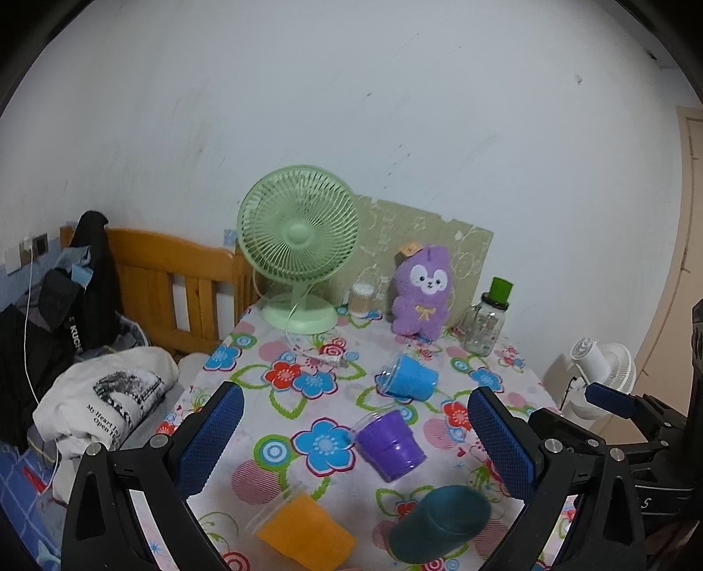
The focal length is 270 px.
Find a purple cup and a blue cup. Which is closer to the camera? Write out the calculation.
Purple cup: pixel (386, 445), depth ≈ 27.2 cm
Blue cup: pixel (406, 379), depth ≈ 39.8 cm
Compare the depths: 27.2 < 39.8
Closer to the camera: purple cup
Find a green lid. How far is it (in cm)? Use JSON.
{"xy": [501, 288], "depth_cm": 53.8}
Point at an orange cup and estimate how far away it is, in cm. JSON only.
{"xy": [296, 526], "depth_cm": 16.0}
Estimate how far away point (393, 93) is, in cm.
48.4
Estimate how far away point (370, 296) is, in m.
0.650
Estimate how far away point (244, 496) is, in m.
0.221
